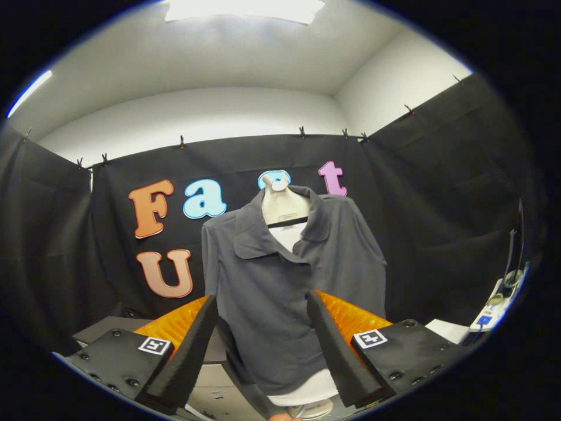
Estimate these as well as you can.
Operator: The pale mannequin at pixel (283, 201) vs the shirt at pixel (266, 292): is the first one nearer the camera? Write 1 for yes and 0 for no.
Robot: 0
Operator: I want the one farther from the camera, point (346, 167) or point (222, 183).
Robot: Point (346, 167)
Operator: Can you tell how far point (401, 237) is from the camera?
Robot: Around 1163 mm
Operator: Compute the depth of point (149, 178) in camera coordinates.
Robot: Around 929 mm
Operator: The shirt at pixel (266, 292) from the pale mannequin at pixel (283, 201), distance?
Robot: Around 266 mm
